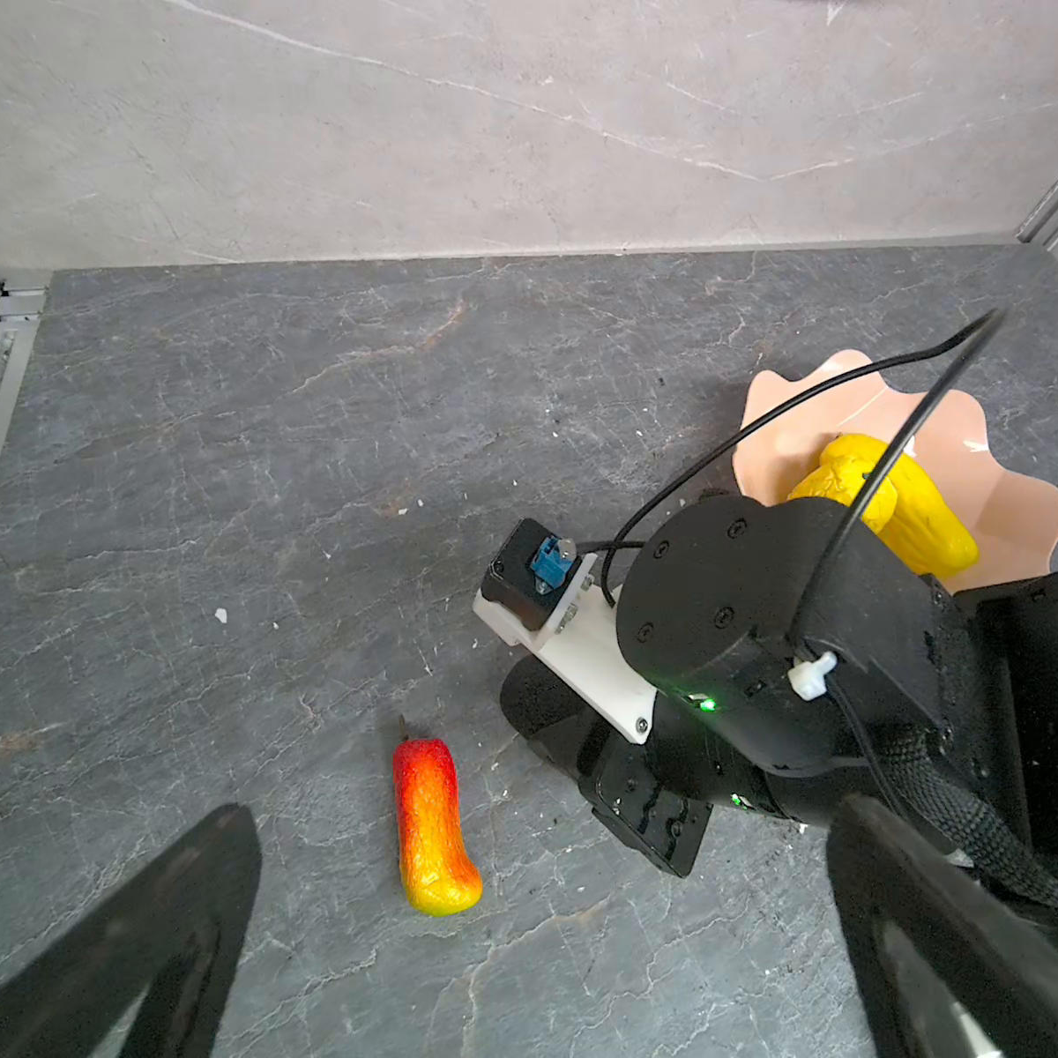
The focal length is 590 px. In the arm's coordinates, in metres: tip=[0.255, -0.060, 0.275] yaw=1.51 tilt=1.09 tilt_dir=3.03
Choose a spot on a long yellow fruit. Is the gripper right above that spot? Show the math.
Long yellow fruit: pixel (908, 516)
Spot straight below the gripper: (484, 928)
Gap right in the image: about 0.293 m
Gap up in the image: about 0.232 m
Image right, in the arm's axes = (cos(yaw), sin(yaw)) = (cos(1.51), sin(1.51)) = (0.061, 0.998)
Image up, in the arm's axes = (-sin(yaw), cos(yaw)) = (-0.998, 0.061)
Move = gap right * image right + gap up * image up = 0.293 * (0.061, 0.998) + 0.232 * (-0.998, 0.061) = (-0.214, 0.307) m
New position = tip + move = (0.255, -0.060) + (-0.214, 0.307) = (0.041, 0.247) m
Length of the move = sqrt((-0.214)^2 + 0.307^2) = 0.374 m
Lined up (within 0.02 m)? 0.374 >= 0.02, so no
